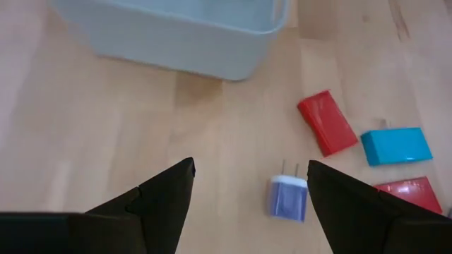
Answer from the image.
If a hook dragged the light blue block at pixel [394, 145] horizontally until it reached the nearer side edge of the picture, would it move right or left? right
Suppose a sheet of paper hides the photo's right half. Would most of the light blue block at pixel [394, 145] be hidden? yes
